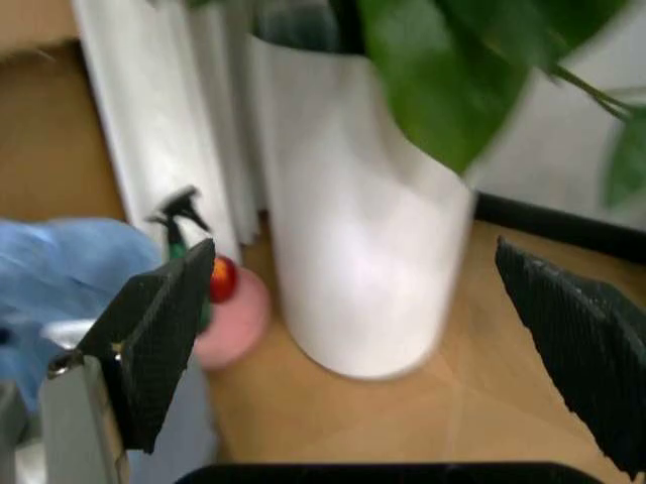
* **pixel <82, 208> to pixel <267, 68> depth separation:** 11.2in
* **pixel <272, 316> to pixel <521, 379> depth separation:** 4.5in
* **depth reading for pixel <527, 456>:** 19.0in
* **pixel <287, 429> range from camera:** 20.8in
